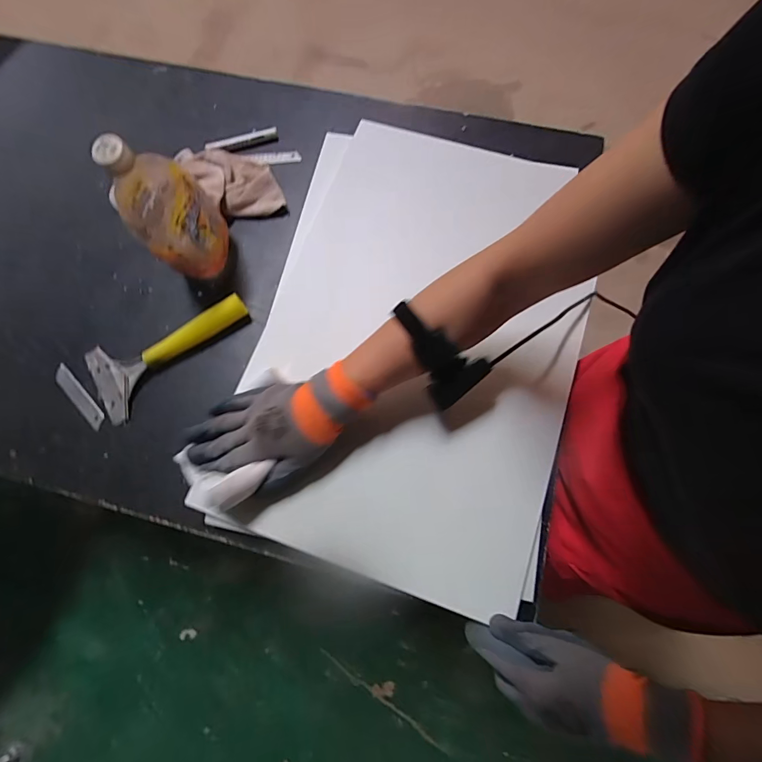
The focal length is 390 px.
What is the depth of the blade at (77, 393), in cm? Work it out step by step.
Edges: (57, 369), (101, 425)
Real span ≈ 9.1 cm
Span in pixels = √((101 - 57)² + (425 - 369)²) = 71 px
Distance = focal length · real span / span in pixels = 390 · 9.1 / 71 = 50.0 cm
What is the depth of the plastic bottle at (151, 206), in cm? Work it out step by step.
Edges: (95, 138), (224, 269)
Real span ≈ 21.1 cm
Span in pixels = √((224 - 95)² + (269 - 138)²) = 184 px
Distance = focal length · real span / span in pixels = 390 · 21.1 / 184 = 44.7 cm
